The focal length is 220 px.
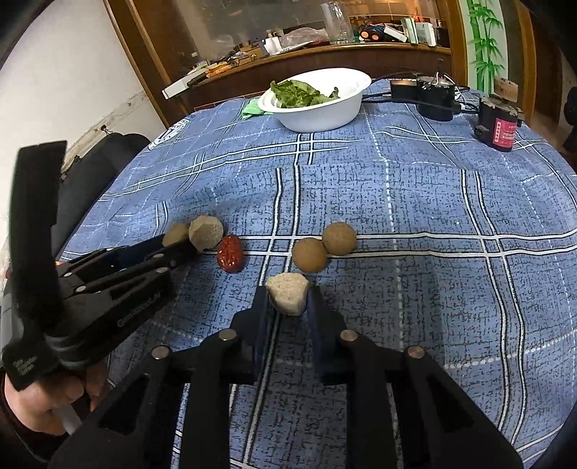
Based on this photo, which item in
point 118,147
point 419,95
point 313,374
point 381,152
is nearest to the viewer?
point 313,374

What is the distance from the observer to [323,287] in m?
0.12

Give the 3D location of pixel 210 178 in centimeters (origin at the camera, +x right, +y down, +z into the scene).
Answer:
(-8.5, -6.7, 23.4)

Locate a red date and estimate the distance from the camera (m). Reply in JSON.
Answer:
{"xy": [231, 254], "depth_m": 0.138}

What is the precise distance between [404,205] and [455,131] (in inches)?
6.31

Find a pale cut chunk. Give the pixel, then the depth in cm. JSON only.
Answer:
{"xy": [288, 293], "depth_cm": 10.9}

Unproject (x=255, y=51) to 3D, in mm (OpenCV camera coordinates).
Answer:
(-106, -659, 571)

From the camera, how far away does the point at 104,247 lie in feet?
0.74

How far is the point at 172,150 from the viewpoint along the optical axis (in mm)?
356

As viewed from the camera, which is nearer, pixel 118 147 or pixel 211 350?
pixel 211 350

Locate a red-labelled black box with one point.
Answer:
(499,126)

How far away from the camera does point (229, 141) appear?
28.9 centimetres

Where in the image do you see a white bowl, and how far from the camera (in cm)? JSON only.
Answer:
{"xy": [317, 115], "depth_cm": 20.2}

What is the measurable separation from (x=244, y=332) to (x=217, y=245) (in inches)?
3.75

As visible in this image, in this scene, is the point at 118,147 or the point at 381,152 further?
the point at 118,147

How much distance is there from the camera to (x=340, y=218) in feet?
0.48

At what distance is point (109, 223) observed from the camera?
264 mm

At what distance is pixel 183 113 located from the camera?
895 millimetres

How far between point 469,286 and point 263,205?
0.15 meters

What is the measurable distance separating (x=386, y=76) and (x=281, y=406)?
1.984 feet

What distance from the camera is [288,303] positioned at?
10.8 centimetres
